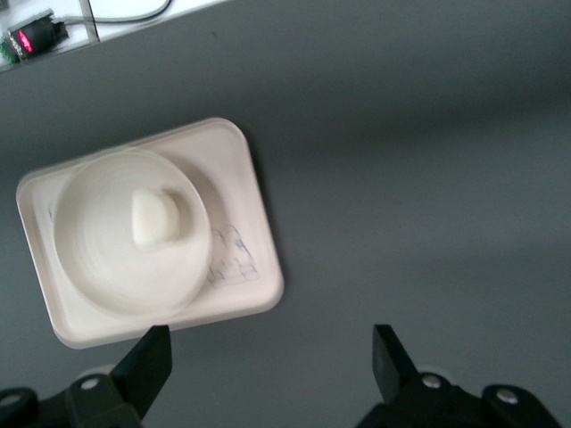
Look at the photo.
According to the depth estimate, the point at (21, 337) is 455 millimeters from the camera.
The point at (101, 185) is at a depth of 414 millimeters.
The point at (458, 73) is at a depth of 354 millimeters.
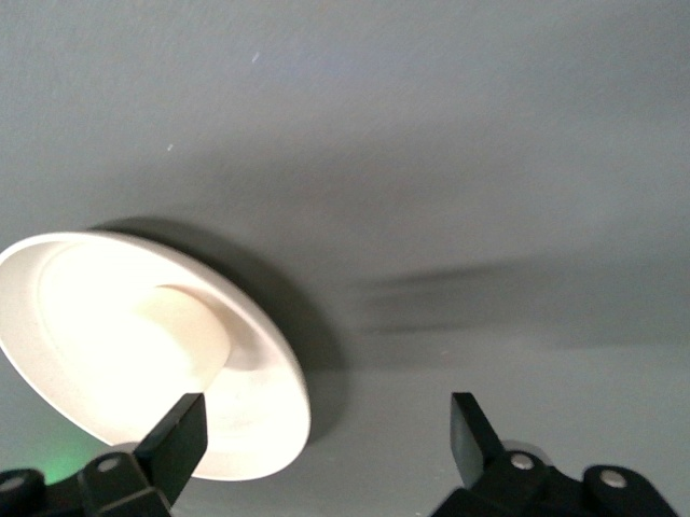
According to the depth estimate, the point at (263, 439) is 270 millimeters from the camera.
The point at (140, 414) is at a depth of 299 millimeters.
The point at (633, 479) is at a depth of 94 millimeters.
